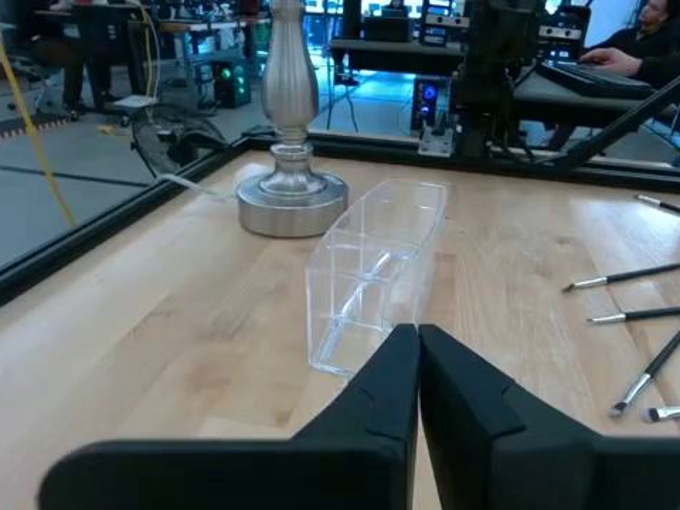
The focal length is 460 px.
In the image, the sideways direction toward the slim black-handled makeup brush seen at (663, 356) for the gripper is right.
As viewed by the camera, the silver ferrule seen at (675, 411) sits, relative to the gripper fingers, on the right.
